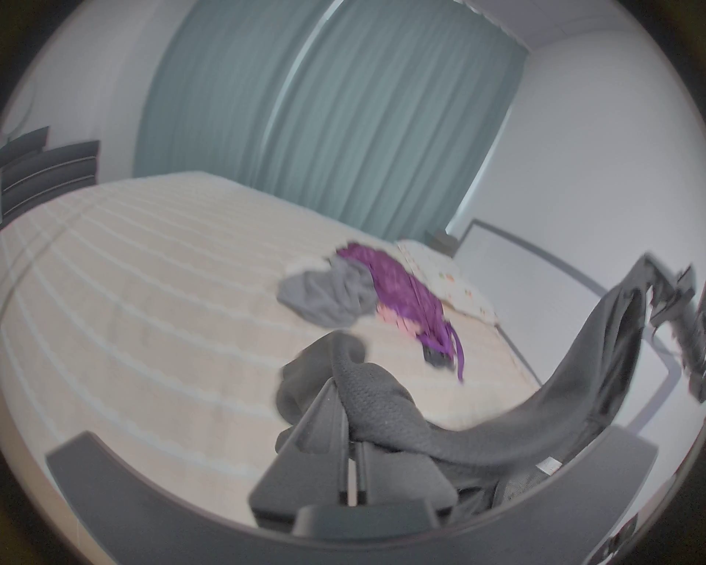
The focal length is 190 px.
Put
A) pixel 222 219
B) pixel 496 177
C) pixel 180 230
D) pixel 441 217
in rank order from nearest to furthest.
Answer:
pixel 180 230
pixel 222 219
pixel 496 177
pixel 441 217

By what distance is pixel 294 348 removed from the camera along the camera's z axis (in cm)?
30.6

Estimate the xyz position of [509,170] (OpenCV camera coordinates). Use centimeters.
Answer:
(111.2, -79.4, 98.7)

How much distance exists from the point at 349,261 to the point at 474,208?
140.7 cm

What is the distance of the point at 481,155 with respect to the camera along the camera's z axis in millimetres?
1242

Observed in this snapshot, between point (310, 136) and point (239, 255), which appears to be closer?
point (239, 255)

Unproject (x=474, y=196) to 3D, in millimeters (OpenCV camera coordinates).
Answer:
(1001, -708, 1321)

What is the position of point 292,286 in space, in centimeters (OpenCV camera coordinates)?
(-12.5, 0.8, 38.5)

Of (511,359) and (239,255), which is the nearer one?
(239,255)

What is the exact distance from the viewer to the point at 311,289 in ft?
1.236

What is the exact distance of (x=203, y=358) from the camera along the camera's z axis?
216 mm

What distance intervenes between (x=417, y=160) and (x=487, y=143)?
0.693 meters

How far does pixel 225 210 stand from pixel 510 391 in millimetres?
1191

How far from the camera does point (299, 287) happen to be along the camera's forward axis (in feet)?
1.254

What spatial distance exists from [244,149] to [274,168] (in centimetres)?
31.2

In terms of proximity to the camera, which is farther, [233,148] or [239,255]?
[233,148]

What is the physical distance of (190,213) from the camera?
0.506 meters

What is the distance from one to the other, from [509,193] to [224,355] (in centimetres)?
157.7

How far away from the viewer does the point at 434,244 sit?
153.7 cm

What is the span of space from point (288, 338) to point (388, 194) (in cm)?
143.0

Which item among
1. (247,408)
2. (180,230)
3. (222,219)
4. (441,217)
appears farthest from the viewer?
(441,217)

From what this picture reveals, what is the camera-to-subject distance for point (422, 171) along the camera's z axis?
4.435 ft

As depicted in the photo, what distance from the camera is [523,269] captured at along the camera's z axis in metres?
0.750
